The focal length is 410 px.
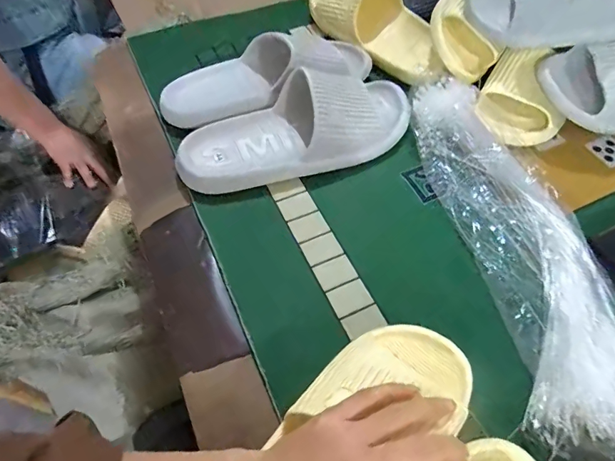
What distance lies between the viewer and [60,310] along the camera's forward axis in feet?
1.715

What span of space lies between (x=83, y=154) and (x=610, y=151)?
0.960 m

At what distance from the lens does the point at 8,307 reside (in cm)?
48.7

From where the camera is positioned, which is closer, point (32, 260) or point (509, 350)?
point (509, 350)

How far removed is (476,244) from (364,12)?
378 mm

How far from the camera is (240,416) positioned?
355 millimetres

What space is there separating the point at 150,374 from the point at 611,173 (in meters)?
0.649

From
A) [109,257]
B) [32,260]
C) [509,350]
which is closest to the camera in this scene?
[509,350]

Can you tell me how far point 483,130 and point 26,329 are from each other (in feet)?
1.903

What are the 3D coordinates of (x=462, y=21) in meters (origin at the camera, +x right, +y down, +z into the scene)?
(0.201, -0.272, 0.537)

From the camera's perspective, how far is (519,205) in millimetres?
449

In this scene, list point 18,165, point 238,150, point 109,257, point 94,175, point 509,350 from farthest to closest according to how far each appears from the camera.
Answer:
point 18,165 → point 94,175 → point 109,257 → point 238,150 → point 509,350

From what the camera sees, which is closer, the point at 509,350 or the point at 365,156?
the point at 509,350

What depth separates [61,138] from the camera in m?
0.900

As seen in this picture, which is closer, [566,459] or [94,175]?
[566,459]

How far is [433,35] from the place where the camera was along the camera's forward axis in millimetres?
552

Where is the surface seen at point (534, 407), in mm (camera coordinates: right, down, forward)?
(181, 141, 330)

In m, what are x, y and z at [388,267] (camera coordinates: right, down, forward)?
(0.083, 0.038, 0.423)

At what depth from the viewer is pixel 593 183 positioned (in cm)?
49.0

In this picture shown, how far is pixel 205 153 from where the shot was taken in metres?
0.477

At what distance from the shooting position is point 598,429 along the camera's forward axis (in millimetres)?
304

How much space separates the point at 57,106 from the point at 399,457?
34.10 inches

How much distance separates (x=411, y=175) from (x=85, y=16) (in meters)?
0.955
